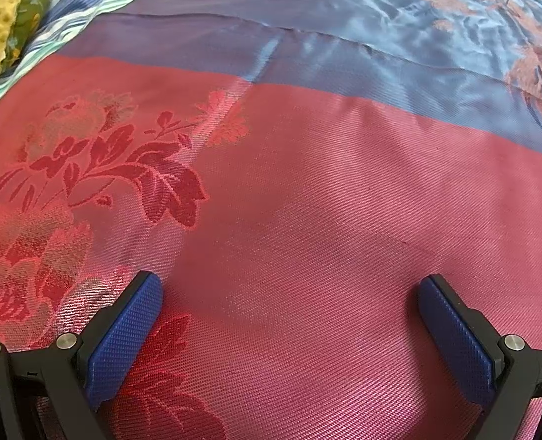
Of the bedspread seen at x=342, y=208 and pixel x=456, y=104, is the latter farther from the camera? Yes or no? yes
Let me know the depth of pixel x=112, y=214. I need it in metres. ~0.116 m
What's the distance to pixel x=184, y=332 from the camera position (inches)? ~3.7 in
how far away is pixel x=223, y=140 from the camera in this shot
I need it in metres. ~0.137 m
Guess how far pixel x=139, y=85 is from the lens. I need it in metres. ~0.162 m
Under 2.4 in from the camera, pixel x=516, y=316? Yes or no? no
